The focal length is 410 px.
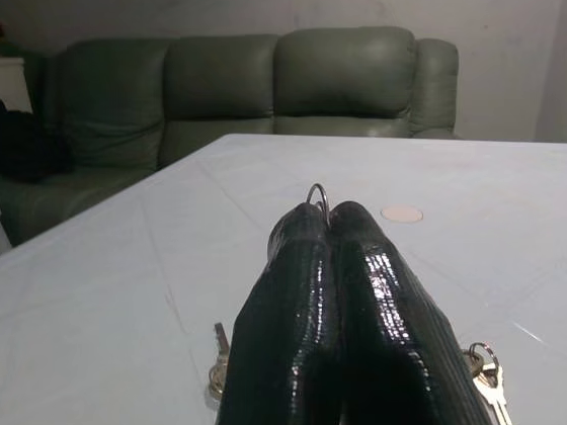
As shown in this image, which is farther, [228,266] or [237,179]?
[237,179]

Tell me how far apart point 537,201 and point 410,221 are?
0.569 ft

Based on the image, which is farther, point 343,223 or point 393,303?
point 343,223

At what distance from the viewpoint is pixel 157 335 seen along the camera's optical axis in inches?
11.64

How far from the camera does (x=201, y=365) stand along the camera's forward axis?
0.27 meters

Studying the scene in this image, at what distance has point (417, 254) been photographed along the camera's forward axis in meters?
0.39

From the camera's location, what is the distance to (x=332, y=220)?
0.303 ft

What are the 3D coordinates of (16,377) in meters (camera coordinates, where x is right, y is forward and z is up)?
(-0.166, 0.264, -0.103)

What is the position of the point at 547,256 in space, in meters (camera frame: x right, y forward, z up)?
(0.243, 0.375, -0.040)

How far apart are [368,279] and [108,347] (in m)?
0.27

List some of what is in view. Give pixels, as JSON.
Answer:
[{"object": "thin metal ring", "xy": [318, 198]}, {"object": "keys", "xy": [219, 376]}]

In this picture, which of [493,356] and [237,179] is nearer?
[493,356]

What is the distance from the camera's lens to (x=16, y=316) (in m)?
0.32

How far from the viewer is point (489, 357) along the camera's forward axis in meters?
0.26

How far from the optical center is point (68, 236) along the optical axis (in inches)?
17.71

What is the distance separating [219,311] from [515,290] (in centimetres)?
23.5

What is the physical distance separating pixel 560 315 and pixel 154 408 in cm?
28.3

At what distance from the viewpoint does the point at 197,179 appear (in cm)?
61.6
